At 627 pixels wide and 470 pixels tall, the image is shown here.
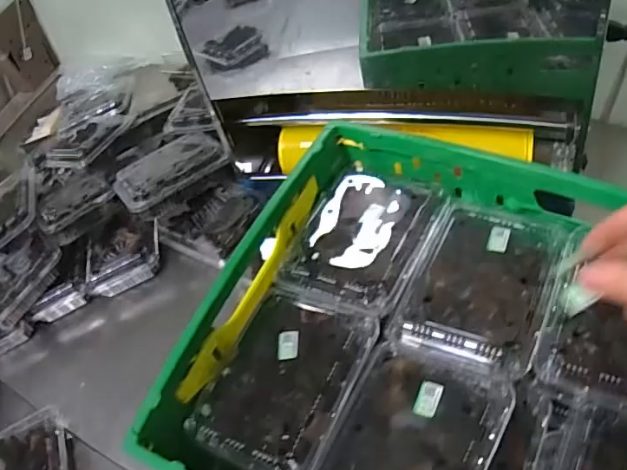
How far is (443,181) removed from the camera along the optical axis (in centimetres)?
56.9

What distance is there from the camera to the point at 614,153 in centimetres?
86.0

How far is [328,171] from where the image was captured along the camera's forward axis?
610 millimetres

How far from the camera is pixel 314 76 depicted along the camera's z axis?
1080 mm

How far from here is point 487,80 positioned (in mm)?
697

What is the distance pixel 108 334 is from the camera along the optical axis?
0.80m
